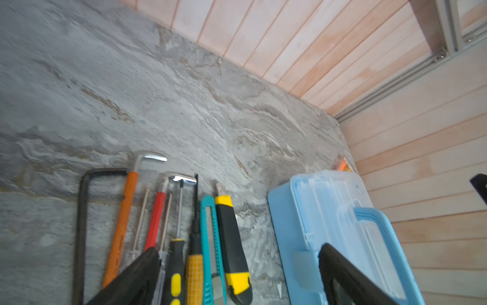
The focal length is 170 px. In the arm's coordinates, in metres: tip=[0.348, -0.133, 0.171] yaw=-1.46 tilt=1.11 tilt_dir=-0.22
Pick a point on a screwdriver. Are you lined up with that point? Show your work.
Screwdriver: at (173, 288)
Going straight down, the gripper lands at: (167, 263)
Error right in the image ≈ 0.009 m
Error up in the image ≈ -0.022 m
Image right, in the arm's axes = (cos(yaw), sin(yaw)) = (cos(-1.46), sin(-1.46)) = (0.111, -0.994)
Image up, in the arm's axes = (-sin(yaw), cos(yaw)) = (0.994, 0.111)
Move = error right · image right + error up · image up = 0.009 · (0.111, -0.994) + (-0.022) · (0.994, 0.111) = (-0.021, -0.011) m
Target = tip + move = (0.348, -0.133) + (-0.021, -0.011) = (0.327, -0.144) m
Distance to move = √((-0.021)² + (-0.011)²) = 0.024 m
Lined up (within 0.02 m)? 0.024 ≥ 0.02, so no
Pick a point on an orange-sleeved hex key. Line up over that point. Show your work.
Orange-sleeved hex key: at (141, 155)
Going straight down, the gripper lands at: (167, 263)
Error right in the image ≈ -0.058 m
Error up in the image ≈ 0.120 m
Image right, in the arm's axes = (cos(yaw), sin(yaw)) = (cos(-1.46), sin(-1.46)) = (0.111, -0.994)
Image up, in the arm's axes = (-sin(yaw), cos(yaw)) = (0.994, 0.111)
Move = error right · image right + error up · image up = -0.058 · (0.111, -0.994) + 0.120 · (0.994, 0.111) = (0.113, 0.071) m
Target = tip + move = (0.348, -0.133) + (0.113, 0.071) = (0.461, -0.062) m
Distance to move = √(0.113² + 0.071²) = 0.133 m
Already lined up (within 0.02 m)? 0.133 ≥ 0.02, so no
